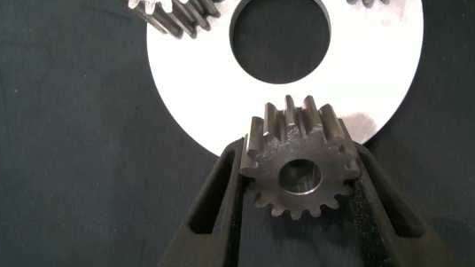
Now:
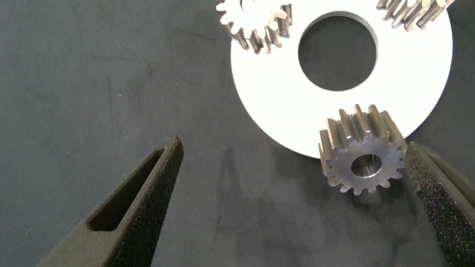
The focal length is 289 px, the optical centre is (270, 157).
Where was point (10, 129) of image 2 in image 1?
out of view
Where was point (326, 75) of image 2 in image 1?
[267, 63]
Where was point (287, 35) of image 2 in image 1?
[216, 14]
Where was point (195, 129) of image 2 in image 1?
[110, 131]
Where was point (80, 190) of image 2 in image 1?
out of view
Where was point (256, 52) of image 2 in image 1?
[177, 36]
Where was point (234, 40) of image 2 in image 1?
[150, 18]
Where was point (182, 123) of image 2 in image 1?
[93, 125]
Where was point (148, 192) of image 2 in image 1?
on the gripper
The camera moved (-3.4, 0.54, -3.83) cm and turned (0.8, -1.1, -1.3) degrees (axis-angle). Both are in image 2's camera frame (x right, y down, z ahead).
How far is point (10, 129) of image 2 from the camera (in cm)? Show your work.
Same point in image 1: out of view, so can't triangulate
Depth by eye ≈ 21.4 cm
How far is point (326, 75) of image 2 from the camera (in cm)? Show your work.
Same point in image 1: (267, 63)
Lens distortion: small
Without the rotation = (267, 63) rotated by (-0.8, 1.1, 1.3) degrees = (275, 67)
Parallax in x = 275 − 326 = -51 px
Pixels from centre = 275 − 270 = 5 px
Depth = (focal length × move right − pixels from centre × move ahead) ÷ parallax = (289 × (-3.4) − 5 × (-3.83)) ÷ (-51) = (-982.6 − (-19.15)) ÷ (-51) = -963.45 ÷ (-51) = 18.9 cm
